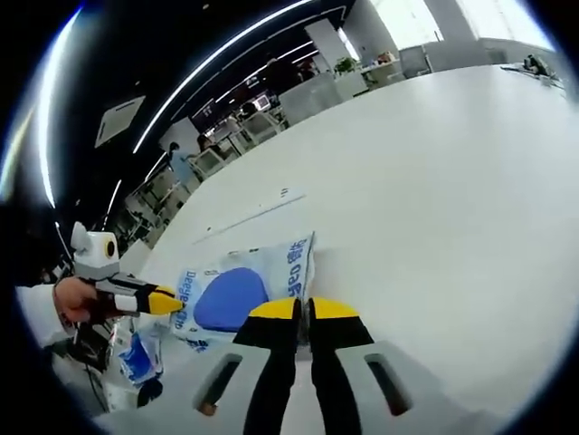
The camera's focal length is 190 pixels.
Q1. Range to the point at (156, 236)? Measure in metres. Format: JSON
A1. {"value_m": 3.74}

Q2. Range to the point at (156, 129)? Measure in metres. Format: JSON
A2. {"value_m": 3.92}

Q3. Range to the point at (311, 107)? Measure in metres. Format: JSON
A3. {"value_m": 1.24}

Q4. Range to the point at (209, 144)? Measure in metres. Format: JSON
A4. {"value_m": 2.65}

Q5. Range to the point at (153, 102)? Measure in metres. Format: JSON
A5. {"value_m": 2.65}

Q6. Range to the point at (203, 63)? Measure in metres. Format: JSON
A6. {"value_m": 2.59}

